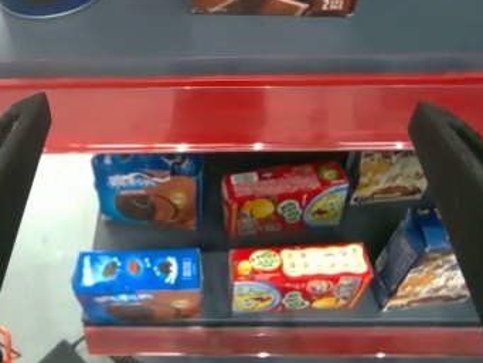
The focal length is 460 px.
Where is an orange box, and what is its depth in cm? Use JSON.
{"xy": [292, 277], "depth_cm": 46.1}
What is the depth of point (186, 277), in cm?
46.3
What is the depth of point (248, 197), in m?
0.525
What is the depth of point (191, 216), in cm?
56.9
